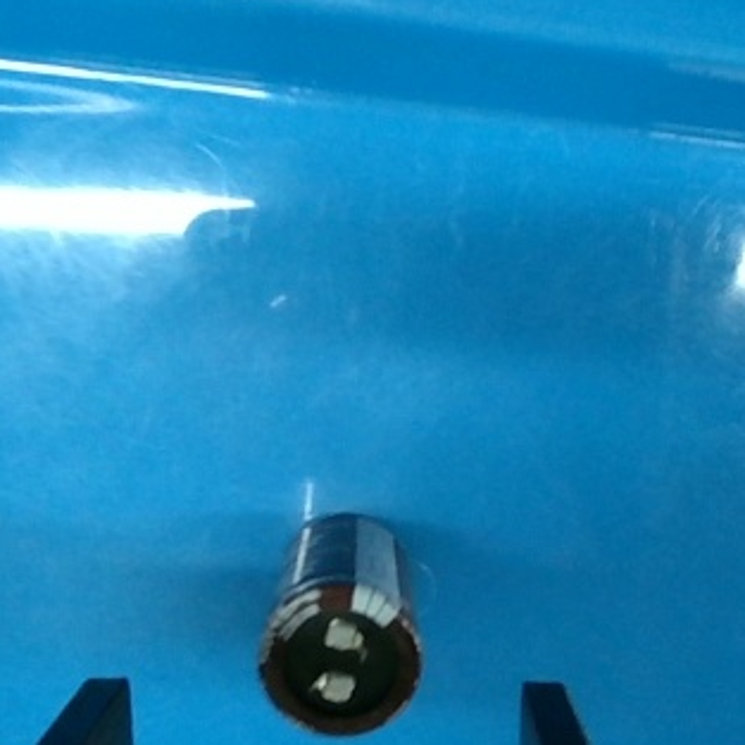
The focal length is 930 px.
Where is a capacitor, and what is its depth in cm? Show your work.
Location: (339, 662)
Endpoints: (267, 624), (412, 624)
Span in pixels = 412 - 267 = 145 px
Physical span: about 2.7 cm
Distance from the camera = focal length * physical span / span in pixels = 930 * 2.7 / 145 = 17.3 cm
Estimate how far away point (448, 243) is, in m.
0.205
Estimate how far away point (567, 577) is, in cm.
22.0
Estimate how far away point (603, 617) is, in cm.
22.2
